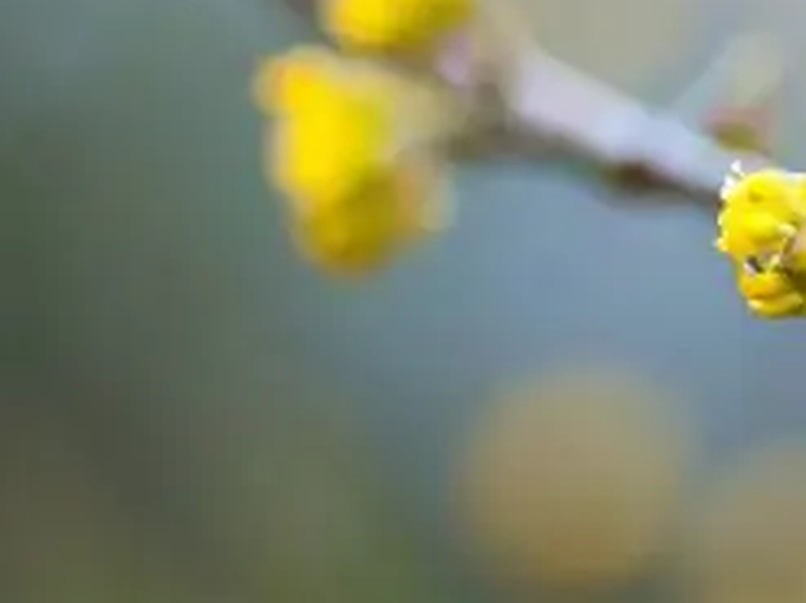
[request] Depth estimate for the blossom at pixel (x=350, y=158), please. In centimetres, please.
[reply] 24.0 cm.
